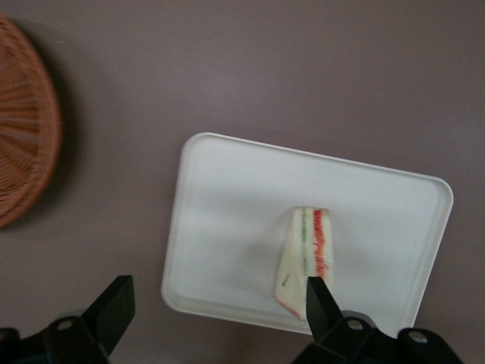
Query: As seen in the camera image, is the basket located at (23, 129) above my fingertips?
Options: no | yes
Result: yes
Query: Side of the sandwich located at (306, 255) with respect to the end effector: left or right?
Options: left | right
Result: right
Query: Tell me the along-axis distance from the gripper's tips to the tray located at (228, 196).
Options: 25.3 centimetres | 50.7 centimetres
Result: 25.3 centimetres
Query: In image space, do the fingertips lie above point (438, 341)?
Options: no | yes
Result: yes
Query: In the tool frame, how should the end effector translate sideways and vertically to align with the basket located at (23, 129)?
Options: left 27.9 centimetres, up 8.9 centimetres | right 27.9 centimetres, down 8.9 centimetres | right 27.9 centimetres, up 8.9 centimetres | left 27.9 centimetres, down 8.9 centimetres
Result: left 27.9 centimetres, up 8.9 centimetres
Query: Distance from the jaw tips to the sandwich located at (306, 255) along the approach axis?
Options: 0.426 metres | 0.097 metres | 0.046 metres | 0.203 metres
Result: 0.203 metres
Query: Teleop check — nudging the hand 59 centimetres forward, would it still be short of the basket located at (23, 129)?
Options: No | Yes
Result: No
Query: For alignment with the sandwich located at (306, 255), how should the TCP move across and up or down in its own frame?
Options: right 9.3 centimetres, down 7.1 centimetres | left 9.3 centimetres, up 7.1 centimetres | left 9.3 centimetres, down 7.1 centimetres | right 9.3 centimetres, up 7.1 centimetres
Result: right 9.3 centimetres, down 7.1 centimetres
